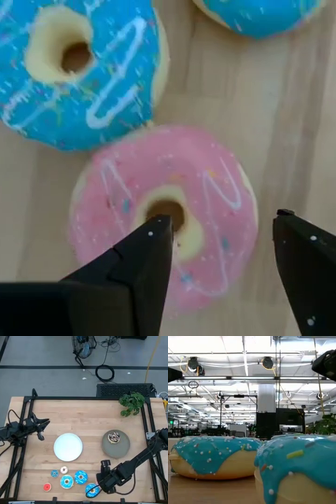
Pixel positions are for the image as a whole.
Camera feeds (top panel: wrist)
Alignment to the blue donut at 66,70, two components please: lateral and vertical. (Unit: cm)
6.8 to the left and 5.0 up
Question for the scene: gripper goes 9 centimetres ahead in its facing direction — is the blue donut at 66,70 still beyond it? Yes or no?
no
